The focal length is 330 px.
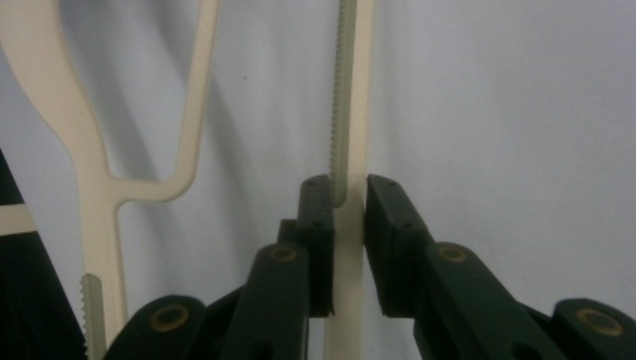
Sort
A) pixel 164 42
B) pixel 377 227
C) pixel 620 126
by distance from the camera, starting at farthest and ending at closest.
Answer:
pixel 164 42, pixel 620 126, pixel 377 227

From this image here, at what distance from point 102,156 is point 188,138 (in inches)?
1.91

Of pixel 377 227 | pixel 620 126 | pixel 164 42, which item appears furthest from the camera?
pixel 164 42

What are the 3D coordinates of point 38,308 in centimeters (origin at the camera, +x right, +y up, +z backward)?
(-13.8, -6.4, -16.0)

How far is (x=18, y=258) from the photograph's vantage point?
0.531 feet

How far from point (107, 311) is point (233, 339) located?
0.068 metres

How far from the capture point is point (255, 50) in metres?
0.147

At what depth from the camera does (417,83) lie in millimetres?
139

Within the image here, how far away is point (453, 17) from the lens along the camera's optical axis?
5.42 inches

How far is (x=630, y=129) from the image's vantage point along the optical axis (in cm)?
13.0

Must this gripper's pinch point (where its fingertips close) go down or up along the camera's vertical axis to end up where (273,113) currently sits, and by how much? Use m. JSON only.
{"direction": "up", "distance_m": 0.036}

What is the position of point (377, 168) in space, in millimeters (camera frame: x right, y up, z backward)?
(26, 5, -141)

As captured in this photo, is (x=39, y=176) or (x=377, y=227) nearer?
(x=377, y=227)

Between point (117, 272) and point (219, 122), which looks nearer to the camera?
point (117, 272)

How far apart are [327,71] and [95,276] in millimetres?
114

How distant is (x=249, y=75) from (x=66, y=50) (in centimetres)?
6.7

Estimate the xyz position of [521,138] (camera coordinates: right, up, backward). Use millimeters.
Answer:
(85, 17, -134)

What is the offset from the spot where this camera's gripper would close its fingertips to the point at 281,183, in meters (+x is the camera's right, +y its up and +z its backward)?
(-0.025, 0.005, -0.034)

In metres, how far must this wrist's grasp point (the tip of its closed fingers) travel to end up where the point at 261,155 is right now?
0.052

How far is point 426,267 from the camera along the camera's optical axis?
67 millimetres

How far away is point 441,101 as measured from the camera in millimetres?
138

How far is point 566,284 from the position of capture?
0.433 ft

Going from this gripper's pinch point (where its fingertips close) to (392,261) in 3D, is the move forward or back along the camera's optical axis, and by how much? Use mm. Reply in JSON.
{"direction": "back", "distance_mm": 40}

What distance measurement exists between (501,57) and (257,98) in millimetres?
106

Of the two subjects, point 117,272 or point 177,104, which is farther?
point 177,104

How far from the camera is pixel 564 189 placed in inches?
5.21

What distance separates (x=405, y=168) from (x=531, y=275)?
0.067m
